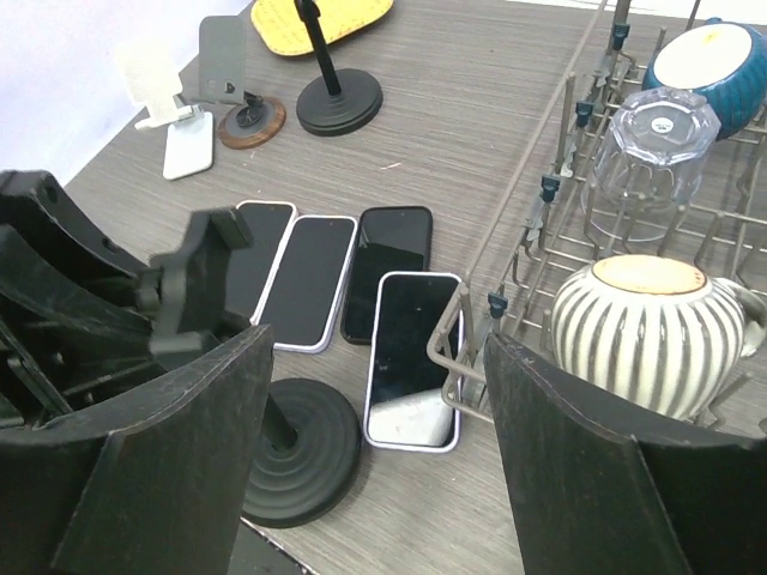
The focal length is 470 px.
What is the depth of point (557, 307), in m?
0.29
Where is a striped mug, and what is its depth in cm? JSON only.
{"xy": [645, 328], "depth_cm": 23.9}
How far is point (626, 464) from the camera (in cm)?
6.2
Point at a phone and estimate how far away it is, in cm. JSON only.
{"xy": [409, 418], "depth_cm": 36.6}
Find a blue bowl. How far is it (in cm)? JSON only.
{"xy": [688, 65], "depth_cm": 35.6}
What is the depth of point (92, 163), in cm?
64.8
